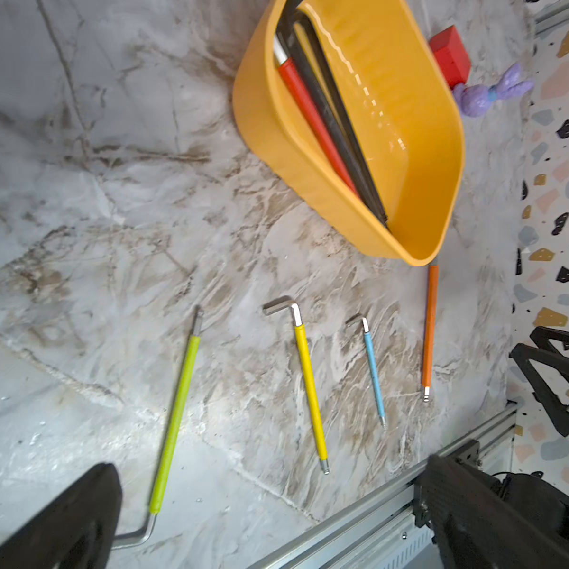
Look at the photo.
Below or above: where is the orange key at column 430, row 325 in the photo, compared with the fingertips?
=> above
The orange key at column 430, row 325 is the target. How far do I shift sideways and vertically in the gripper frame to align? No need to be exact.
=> right 0.21 m; down 0.14 m
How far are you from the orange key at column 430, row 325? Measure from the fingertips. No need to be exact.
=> 0.40 m
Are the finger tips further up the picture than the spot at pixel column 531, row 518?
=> yes
